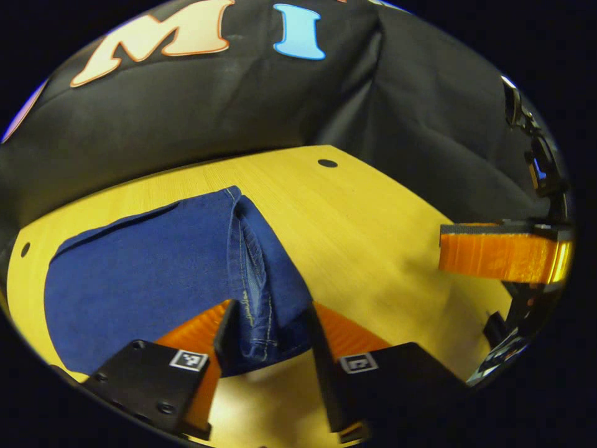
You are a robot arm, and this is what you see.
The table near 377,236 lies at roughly 0.317 meters from the camera.
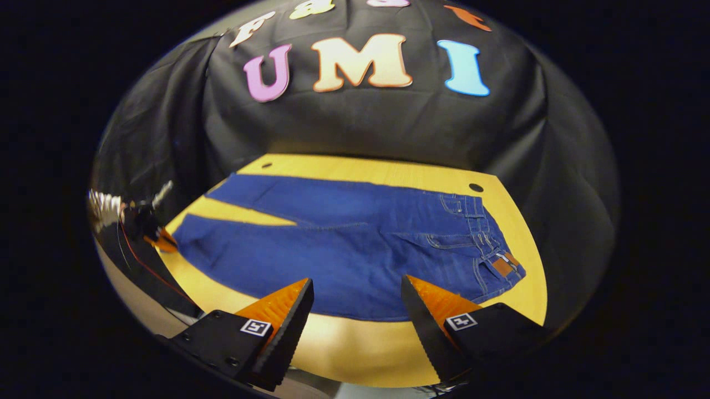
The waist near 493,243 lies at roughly 0.298 meters from the camera.
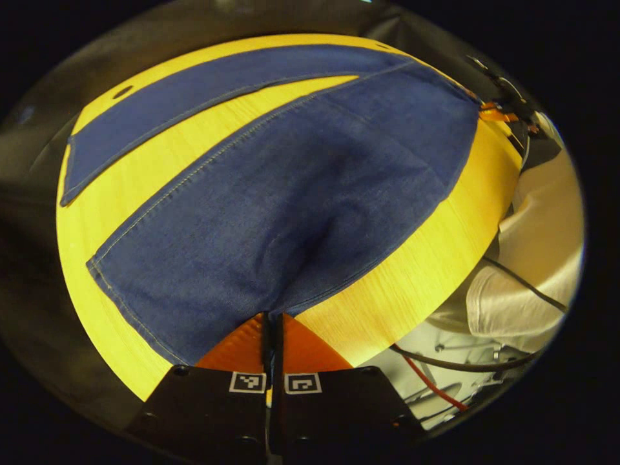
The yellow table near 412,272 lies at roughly 0.157 meters from the camera.
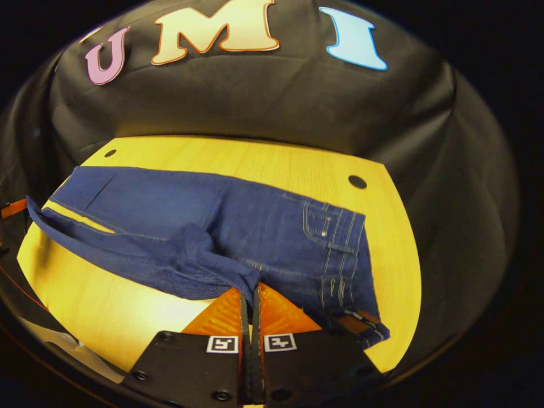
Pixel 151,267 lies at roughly 0.217 meters from the camera.
